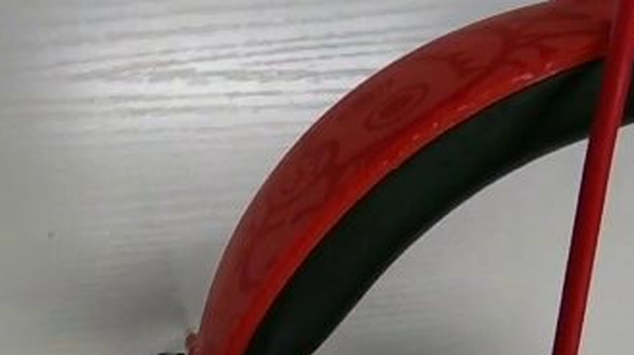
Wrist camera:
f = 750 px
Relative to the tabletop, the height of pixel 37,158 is 0.00 m.
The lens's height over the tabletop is 0.25 m.
